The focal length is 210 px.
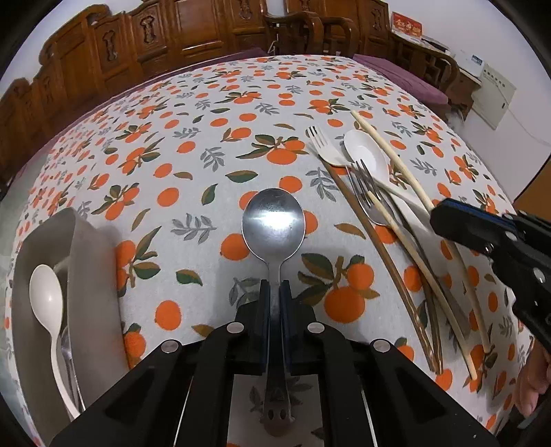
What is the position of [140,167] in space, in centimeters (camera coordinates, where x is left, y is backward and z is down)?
(14.8, -19.0, -7.3)

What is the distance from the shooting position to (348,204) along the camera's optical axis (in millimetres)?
162

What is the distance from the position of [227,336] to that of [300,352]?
0.093 ft

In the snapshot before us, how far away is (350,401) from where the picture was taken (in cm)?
4.3

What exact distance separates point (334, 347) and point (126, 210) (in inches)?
7.81

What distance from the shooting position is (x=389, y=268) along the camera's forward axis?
13.5 cm

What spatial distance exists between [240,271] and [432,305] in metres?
0.143

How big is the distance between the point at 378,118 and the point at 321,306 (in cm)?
25.8

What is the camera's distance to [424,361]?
0.100m

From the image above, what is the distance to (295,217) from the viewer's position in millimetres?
141

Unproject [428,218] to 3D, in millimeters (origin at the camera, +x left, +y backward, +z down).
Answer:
(-123, -138, -13)

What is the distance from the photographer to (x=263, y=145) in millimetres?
197

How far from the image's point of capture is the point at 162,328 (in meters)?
0.116

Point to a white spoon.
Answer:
(44, 291)

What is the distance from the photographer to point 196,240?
14.7cm

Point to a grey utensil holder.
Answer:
[86,275]

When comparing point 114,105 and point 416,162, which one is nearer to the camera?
point 416,162

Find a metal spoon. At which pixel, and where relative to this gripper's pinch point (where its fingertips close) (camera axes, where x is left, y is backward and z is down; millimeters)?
(273, 223), offset (1, -8, -42)

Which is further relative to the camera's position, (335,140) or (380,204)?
(335,140)
